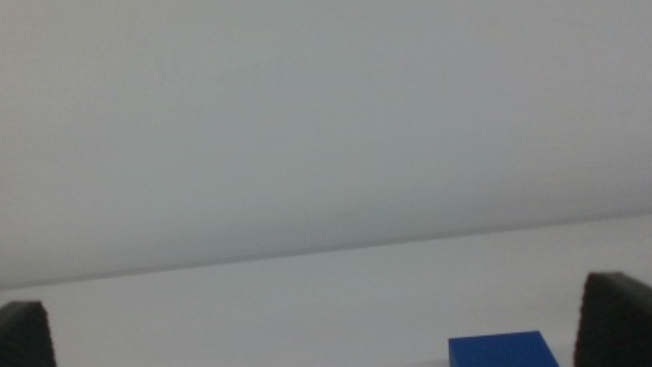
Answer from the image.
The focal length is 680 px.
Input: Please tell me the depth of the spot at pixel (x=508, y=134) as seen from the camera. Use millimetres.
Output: 630 millimetres
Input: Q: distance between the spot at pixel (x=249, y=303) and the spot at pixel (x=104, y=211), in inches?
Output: 7.1 inches
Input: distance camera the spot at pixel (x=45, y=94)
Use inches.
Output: 22.9 inches
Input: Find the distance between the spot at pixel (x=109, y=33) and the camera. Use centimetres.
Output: 56.7 centimetres
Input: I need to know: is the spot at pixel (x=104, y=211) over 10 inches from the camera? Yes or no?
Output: yes
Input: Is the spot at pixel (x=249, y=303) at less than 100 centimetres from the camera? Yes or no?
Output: yes
